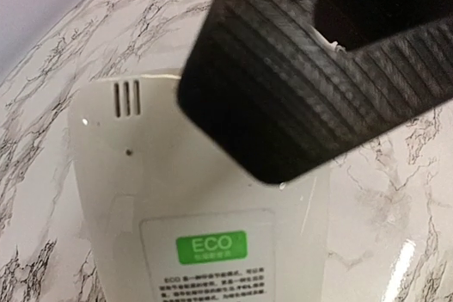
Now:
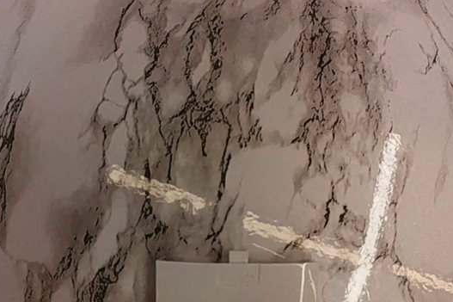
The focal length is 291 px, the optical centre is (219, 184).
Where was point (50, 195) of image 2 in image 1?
[59, 297]
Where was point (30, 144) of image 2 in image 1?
[54, 270]
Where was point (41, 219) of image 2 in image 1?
out of view
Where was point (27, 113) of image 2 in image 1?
[54, 254]
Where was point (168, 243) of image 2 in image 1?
out of view
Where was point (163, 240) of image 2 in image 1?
out of view
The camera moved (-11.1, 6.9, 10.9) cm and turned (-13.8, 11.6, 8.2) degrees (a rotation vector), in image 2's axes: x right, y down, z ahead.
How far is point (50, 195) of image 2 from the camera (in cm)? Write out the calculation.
In image 1: (59, 297)
Lens distortion: too large to triangulate
Depth by eye ≈ 10.4 cm
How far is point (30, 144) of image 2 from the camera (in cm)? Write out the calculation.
In image 1: (54, 270)
Lens distortion: too large to triangulate
Depth by eye ≈ 10.8 cm
